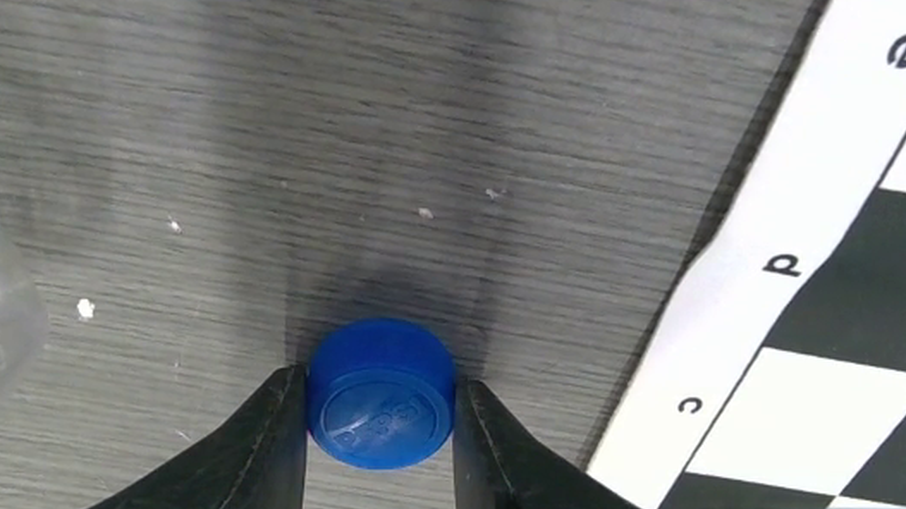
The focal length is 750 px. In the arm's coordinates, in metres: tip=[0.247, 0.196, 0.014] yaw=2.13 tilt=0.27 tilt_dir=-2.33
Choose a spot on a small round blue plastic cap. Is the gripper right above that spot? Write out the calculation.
Small round blue plastic cap: pixel (382, 368)
Spot straight below the gripper: (379, 390)
Gap right in the image: about 0.001 m
Gap up in the image: about 0.013 m
Image right, in the arm's axes = (cos(yaw), sin(yaw)) = (cos(2.13), sin(2.13)) = (-0.531, 0.848)
Image up, in the arm's axes = (-sin(yaw), cos(yaw)) = (-0.848, -0.531)
Move = gap right * image right + gap up * image up = 0.001 * (-0.531, 0.848) + 0.013 * (-0.848, -0.531) = (-0.012, -0.006) m
Goal = tip + move = (0.247, 0.196) + (-0.012, -0.006) = (0.235, 0.190) m
Length of the move = sqrt((-0.012)^2 + (-0.006)^2) = 0.013 m
Lined up (within 0.02 m)? 0.013 < 0.02, so yes
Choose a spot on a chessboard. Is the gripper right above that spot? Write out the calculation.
Chessboard: pixel (879, 374)
Spot straight below the gripper: (379, 390)
Gap right in the image: about 0.097 m
Gap up in the image: about 0.006 m
Image right, in the arm's axes = (cos(yaw), sin(yaw)) = (cos(2.13), sin(2.13)) = (-0.531, 0.848)
Image up, in the arm's axes = (-sin(yaw), cos(yaw)) = (-0.848, -0.531)
Move = gap right * image right + gap up * image up = 0.097 * (-0.531, 0.848) + 0.006 * (-0.848, -0.531) = (-0.057, 0.079) m
Goal = tip + move = (0.247, 0.196) + (-0.057, 0.079) = (0.190, 0.275) m
Length of the move = sqrt((-0.057)^2 + 0.079^2) = 0.097 m
Lined up (within 0.02 m)? 0.097 >= 0.02, so no
